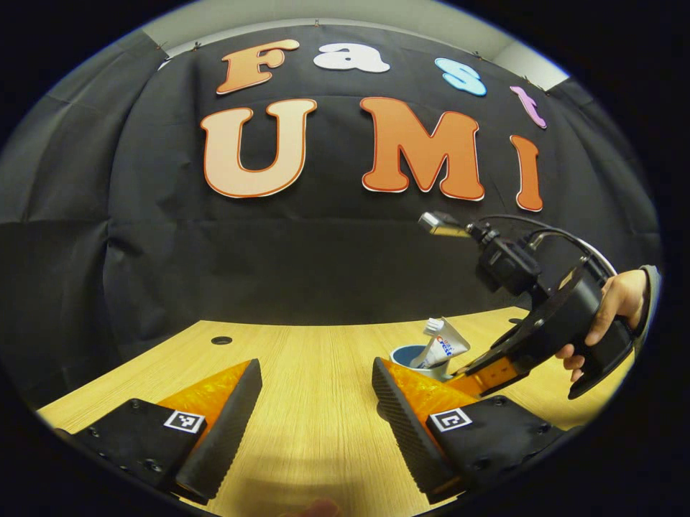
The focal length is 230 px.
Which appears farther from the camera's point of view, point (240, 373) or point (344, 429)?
point (344, 429)

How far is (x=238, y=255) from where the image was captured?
50.0 centimetres

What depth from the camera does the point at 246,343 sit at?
0.490m

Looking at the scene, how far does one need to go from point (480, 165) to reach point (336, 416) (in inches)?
30.68

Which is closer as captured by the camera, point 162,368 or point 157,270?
point 162,368

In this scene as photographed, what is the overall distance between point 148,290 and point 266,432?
480mm

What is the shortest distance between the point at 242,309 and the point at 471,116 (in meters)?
0.953

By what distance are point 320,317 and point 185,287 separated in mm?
367

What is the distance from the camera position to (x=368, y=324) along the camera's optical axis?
597 millimetres

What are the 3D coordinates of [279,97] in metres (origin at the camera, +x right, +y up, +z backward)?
(-0.149, 0.482, -0.444)

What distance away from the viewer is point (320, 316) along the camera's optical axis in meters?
0.559

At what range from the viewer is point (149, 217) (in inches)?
15.85

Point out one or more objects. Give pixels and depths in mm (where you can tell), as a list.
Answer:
- table (315, 345): 515 mm
- cup (407, 355)

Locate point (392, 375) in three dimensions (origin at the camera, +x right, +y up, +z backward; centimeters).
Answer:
(2.9, -7.3, -11.1)

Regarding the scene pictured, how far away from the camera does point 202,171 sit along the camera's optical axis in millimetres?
449

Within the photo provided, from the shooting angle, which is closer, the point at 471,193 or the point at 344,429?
the point at 344,429

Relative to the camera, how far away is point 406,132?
501mm

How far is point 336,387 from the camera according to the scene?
0.366 m
